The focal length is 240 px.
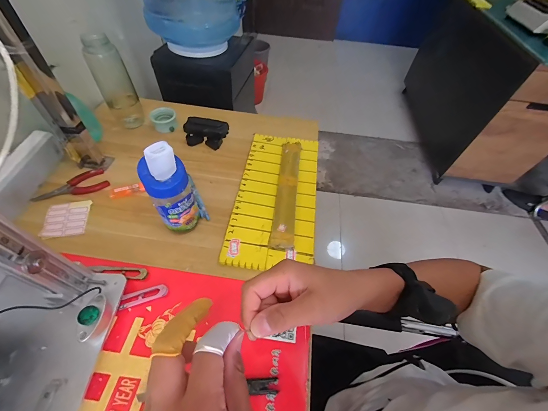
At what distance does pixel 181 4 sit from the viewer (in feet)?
1.980

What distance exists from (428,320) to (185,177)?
361 mm

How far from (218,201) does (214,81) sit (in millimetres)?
435

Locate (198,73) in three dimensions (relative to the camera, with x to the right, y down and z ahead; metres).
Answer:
(-0.227, -0.393, 0.724)

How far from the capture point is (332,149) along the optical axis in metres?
1.673

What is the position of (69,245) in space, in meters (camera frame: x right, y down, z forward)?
(-0.354, 0.069, 0.418)

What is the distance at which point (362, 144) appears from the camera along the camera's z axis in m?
1.693

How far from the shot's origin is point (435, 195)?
1439mm

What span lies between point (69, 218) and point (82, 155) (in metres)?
0.145

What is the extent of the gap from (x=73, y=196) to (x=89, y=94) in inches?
11.83

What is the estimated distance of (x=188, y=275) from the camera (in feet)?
1.342

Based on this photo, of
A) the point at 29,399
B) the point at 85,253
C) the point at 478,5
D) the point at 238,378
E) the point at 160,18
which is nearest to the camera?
the point at 238,378

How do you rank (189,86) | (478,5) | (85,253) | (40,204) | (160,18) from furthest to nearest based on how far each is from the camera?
1. (478,5)
2. (189,86)
3. (160,18)
4. (40,204)
5. (85,253)

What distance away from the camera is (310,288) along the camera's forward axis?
23.8 cm

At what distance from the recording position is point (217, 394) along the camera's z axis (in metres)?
0.162

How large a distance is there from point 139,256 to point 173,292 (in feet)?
0.312

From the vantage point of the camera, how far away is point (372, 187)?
147.9 cm

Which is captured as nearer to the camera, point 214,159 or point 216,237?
point 216,237

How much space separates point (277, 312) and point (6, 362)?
367mm

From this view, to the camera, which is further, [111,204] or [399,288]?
[111,204]

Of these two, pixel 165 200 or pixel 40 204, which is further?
pixel 40 204

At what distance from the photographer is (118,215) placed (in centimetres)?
47.4

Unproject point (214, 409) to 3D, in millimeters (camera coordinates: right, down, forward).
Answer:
(-38, 131, 156)
